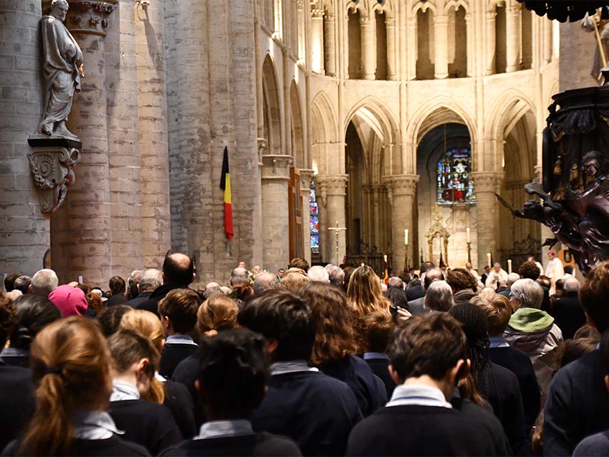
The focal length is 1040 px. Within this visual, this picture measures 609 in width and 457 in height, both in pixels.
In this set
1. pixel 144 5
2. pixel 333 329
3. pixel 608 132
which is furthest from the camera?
pixel 144 5

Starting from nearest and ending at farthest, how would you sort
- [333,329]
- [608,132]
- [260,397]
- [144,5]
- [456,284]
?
[260,397] < [333,329] < [456,284] < [608,132] < [144,5]

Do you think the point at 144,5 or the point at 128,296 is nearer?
the point at 128,296

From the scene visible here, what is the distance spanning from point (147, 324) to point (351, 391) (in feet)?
4.20

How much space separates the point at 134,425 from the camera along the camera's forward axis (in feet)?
13.5

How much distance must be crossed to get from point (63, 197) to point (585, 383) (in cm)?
993

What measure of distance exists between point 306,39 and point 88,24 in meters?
23.9

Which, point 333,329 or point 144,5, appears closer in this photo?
point 333,329

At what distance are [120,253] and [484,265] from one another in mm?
29633

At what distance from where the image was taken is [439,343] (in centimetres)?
361

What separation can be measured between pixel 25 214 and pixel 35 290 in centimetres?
386

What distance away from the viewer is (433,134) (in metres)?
50.9

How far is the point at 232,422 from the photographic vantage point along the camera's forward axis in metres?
3.21

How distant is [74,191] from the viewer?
1550 centimetres

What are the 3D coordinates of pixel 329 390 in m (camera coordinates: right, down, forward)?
(0.10, 0.66, 4.22)

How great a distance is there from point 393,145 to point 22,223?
32.3 meters

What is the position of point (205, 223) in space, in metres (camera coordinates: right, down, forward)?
(-2.24, -0.10, 23.59)

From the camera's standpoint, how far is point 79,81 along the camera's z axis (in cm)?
1332

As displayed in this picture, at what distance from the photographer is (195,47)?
2394cm

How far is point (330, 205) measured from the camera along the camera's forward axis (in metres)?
43.1

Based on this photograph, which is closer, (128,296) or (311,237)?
(128,296)

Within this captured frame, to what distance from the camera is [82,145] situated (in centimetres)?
1506

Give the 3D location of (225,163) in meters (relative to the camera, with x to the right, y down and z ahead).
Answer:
(-1.83, -1.51, 24.18)
